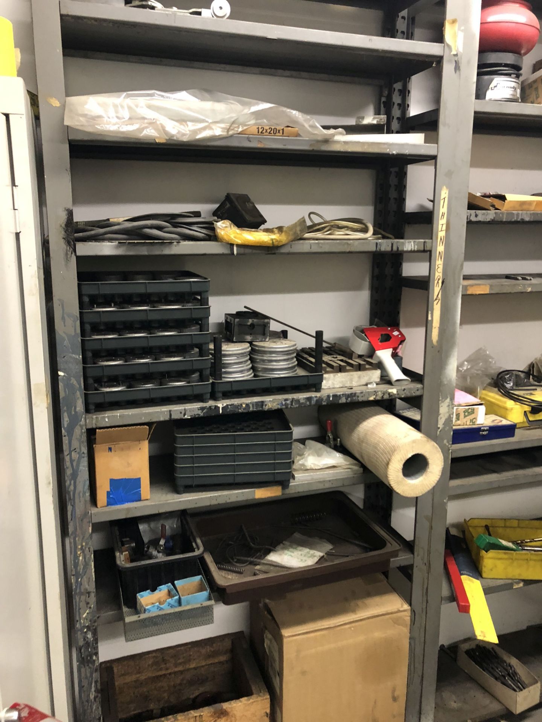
Going straight from the brown plastic tray @ (279, 532) to the yellow plastic bag @ (259, 234) covers 0.96 m.
From the image, the width of the stacked compartment tray @ (144, 334) is estimated at 0.32 m.
The camera depth at the black cable on shelf @ (149, 228) is 1.82 m.
The black cable on shelf @ (149, 228) and the clear plastic bag @ (181, 116) are 0.27 m apart.
From the lens, the yellow plastic bag @ (259, 234) is about 1.87 m away.
At its longest, the clear plastic bag @ (181, 116) measures roughly 0.64 m.
